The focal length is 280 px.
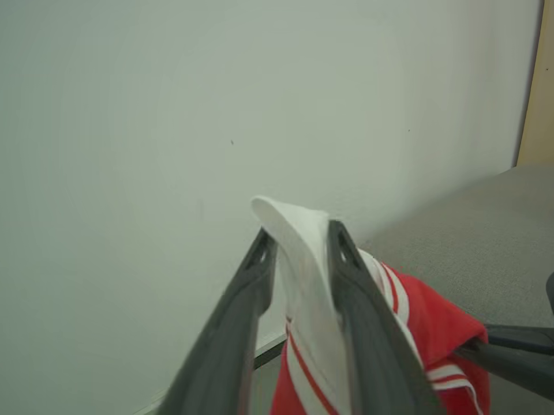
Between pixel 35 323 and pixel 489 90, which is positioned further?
pixel 489 90

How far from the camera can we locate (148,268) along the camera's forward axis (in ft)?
1.768

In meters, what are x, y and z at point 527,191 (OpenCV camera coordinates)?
(0.729, -0.049, 0.737)

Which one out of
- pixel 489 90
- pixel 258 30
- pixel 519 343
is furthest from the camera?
pixel 489 90

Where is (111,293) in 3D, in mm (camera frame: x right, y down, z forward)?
(-296, 155, 514)

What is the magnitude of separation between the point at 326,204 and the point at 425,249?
265mm

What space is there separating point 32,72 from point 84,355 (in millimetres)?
469

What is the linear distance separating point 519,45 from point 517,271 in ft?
3.437

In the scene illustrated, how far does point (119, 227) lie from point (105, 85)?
0.226 meters

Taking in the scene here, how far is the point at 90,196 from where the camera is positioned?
1.528 ft

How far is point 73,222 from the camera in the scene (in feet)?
1.509

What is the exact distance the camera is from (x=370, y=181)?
80.4 centimetres

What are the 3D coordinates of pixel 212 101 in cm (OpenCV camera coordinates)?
(-11.4, -19.2, 52.6)

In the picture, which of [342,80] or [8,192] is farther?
[342,80]

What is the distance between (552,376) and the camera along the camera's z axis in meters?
0.128

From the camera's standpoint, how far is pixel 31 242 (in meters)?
0.437

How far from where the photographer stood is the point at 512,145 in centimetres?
120.0

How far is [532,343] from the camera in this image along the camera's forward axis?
0.144 m

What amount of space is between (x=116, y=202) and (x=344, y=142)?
52.3 cm

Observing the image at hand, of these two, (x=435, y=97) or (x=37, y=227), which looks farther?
(x=435, y=97)

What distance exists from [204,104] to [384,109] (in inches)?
19.34

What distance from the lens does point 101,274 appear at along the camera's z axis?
1.634 feet

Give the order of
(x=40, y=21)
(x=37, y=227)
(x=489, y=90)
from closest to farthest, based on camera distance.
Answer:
(x=40, y=21) → (x=37, y=227) → (x=489, y=90)
